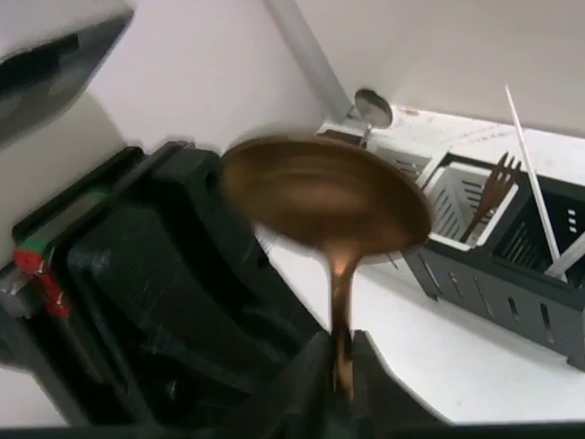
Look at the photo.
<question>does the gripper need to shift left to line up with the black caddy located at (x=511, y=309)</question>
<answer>no</answer>
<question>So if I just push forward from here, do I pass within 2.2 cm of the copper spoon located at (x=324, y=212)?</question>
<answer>no</answer>
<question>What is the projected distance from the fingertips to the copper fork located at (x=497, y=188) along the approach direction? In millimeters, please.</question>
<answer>Roughly 258 mm ahead of the tips.</answer>
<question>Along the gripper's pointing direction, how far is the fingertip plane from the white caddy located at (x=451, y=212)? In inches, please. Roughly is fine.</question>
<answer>Approximately 12 in.</answer>
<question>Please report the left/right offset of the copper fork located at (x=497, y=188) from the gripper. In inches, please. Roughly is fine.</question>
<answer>Something like 5 in to the right.</answer>
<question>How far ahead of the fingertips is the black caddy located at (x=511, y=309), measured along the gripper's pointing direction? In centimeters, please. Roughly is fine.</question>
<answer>Approximately 17 cm.</answer>
